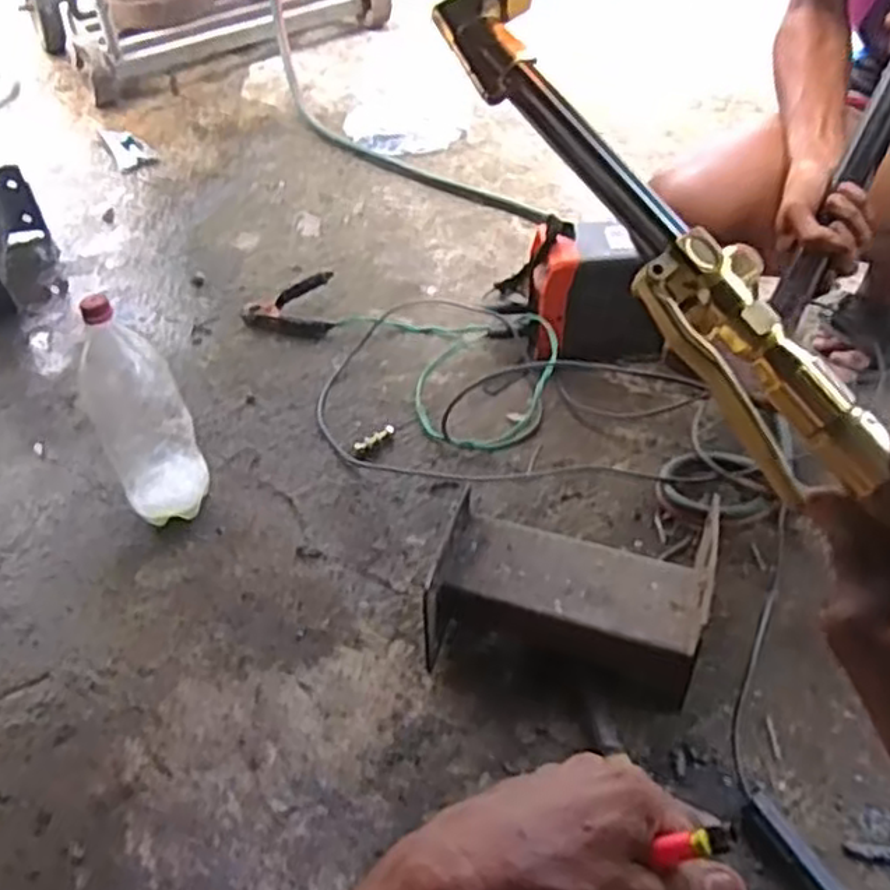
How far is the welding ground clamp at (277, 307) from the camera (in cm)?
126.0
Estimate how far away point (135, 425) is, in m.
0.929
